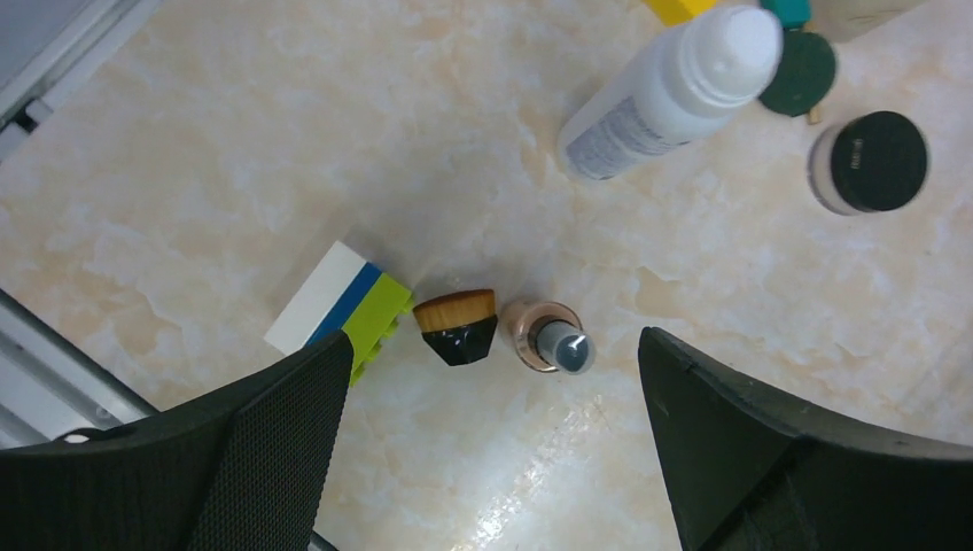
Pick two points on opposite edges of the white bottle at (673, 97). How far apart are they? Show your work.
Physical size ≈ 4.1 cm
Opposite edges: (638, 54), (705, 136)
Apparent size = √((705 - 638)² + (136 - 54)²) = 106 px
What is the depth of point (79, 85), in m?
0.268
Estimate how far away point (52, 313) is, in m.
0.266
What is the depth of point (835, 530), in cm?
6.3
